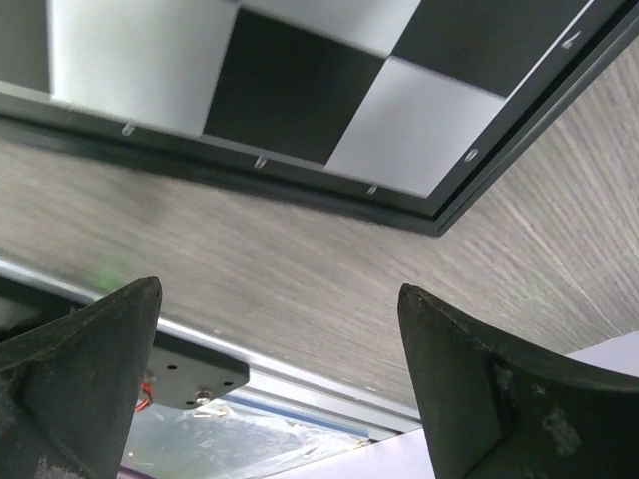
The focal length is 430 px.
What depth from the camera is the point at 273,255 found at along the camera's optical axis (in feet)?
0.61

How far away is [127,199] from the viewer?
15.2cm

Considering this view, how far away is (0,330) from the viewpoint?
7.51 inches

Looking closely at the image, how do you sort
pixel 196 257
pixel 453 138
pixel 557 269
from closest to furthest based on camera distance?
pixel 453 138
pixel 196 257
pixel 557 269

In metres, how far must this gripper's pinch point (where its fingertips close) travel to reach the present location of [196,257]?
0.05

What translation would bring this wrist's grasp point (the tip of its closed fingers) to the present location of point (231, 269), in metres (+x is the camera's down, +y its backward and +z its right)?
(-0.004, -0.043, -0.024)

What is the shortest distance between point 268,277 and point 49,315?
0.10 m

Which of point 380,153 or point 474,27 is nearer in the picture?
point 474,27

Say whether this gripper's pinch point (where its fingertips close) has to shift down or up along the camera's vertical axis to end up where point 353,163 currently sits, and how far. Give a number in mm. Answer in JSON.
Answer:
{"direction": "up", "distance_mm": 39}

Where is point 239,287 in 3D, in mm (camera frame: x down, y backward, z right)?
(23, -203, -39)

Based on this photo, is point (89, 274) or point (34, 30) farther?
point (89, 274)

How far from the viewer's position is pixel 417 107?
114 mm

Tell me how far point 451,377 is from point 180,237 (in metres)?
0.12

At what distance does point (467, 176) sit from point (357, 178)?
3.4 centimetres

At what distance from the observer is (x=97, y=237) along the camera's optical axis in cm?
16.5

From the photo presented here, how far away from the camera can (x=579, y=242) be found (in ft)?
0.68

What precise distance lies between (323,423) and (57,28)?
342 mm

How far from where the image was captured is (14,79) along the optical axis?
0.308ft

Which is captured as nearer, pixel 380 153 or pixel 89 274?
pixel 380 153

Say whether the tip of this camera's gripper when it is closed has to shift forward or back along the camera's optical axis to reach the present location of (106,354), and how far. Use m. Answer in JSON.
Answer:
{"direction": "back", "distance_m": 0.045}

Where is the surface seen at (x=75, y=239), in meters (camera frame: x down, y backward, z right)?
(0.000, -0.165, -0.098)

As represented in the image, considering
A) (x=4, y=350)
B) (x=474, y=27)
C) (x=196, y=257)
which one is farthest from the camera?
(x=196, y=257)

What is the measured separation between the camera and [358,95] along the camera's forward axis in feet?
0.36

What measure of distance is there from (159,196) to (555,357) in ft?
0.42

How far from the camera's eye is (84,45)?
9.1 cm

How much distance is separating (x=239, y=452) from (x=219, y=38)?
39.4 cm

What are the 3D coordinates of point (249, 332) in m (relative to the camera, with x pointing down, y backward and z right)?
(0.052, -0.237, -0.039)
